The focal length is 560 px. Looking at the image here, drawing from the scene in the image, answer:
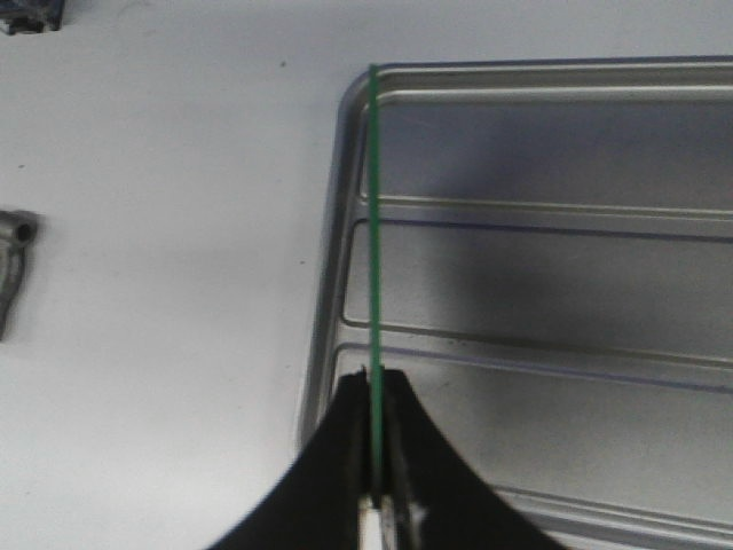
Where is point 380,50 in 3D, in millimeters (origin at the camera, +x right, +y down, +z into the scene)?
(7, -81, 218)

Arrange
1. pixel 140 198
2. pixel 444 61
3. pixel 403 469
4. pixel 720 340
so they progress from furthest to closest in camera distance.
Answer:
pixel 140 198, pixel 444 61, pixel 720 340, pixel 403 469

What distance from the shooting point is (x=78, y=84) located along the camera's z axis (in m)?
0.25

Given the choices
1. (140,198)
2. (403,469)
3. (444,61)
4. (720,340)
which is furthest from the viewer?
(140,198)

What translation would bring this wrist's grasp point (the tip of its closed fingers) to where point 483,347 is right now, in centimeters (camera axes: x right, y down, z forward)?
(3.7, -0.4, 6.9)

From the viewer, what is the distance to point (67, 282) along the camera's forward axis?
0.23 metres

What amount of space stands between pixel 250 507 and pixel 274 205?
109 millimetres

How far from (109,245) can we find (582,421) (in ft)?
0.62

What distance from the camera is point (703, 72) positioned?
0.18 metres

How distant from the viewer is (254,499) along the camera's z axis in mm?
197

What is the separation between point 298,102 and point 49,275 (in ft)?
0.41

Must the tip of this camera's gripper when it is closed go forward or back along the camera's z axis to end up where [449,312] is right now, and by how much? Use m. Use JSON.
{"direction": "forward", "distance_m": 0.074}

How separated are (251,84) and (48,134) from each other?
0.10m

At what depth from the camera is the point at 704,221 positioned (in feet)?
0.58

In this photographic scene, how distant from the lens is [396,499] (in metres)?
0.08

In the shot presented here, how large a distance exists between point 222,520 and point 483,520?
15.9 centimetres

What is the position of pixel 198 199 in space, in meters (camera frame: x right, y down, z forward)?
(-0.066, -0.025, 0.226)

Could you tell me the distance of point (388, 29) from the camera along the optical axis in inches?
8.63

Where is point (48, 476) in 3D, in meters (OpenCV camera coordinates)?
(-0.120, 0.082, 0.218)

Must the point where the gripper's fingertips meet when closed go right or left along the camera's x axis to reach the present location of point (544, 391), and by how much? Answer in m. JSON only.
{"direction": "right", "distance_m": 0.054}

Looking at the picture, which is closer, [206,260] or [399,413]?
[399,413]

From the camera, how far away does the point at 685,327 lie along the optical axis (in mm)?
172

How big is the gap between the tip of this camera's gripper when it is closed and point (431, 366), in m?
0.07

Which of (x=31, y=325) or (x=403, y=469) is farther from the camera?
(x=31, y=325)

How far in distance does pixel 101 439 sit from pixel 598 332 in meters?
0.18

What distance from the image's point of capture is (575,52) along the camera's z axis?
19.9 cm

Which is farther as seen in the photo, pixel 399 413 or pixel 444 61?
pixel 444 61
